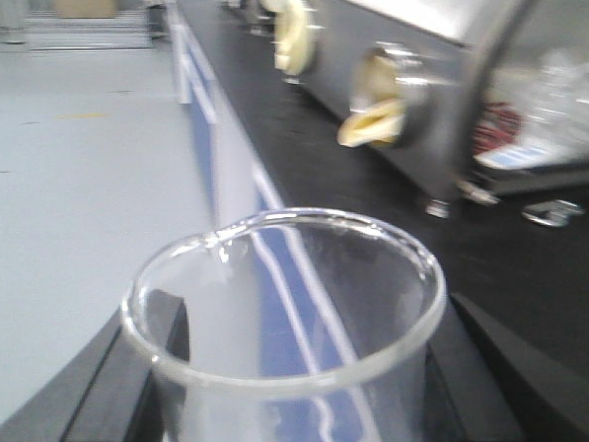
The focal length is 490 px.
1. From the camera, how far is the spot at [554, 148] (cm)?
From the lens, the spot at [554, 148] is about 70.4 cm away.
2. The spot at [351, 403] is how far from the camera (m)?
Measured from the camera, the spot at [351, 403] is 0.083 m away.
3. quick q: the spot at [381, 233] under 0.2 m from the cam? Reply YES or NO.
YES.
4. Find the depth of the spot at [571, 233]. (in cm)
Measured from the camera, the spot at [571, 233] is 65.0 cm away.
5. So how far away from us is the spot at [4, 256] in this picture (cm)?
The camera is separated from the spot at [4, 256] by 175.7 cm.
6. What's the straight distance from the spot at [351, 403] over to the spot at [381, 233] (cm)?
Between the spot at [351, 403] and the spot at [381, 233], the distance is 5.2 cm.
